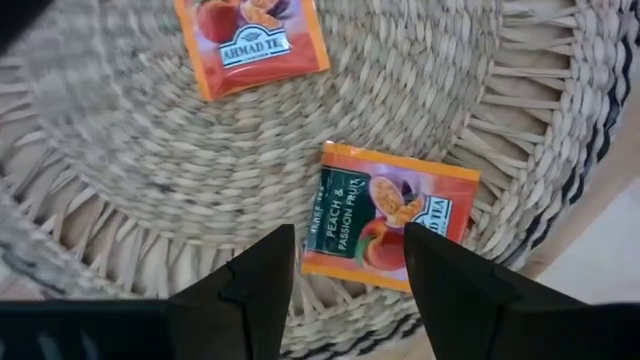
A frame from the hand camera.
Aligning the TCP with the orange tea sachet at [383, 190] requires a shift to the right.
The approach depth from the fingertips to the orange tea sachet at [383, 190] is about 5 cm.
